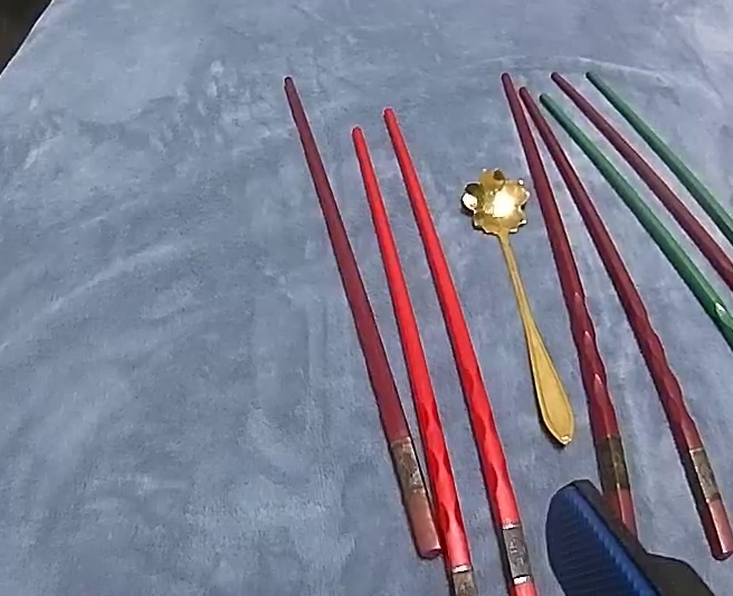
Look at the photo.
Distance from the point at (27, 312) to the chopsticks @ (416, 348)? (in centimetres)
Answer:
15.5
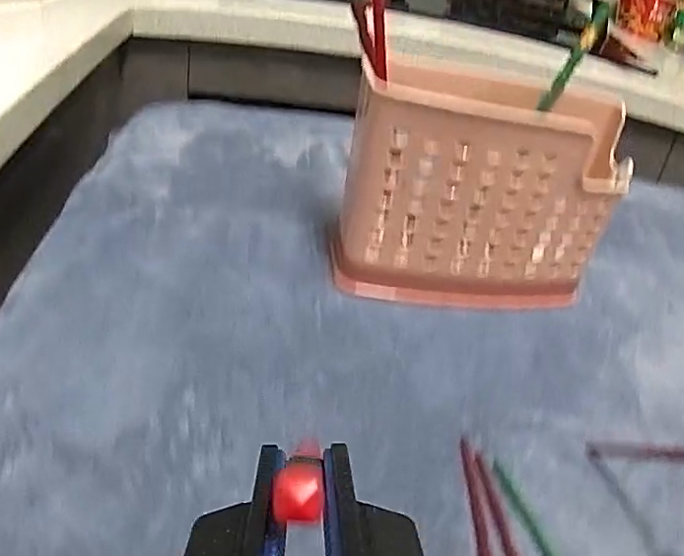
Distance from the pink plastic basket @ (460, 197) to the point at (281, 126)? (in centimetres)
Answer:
27.0
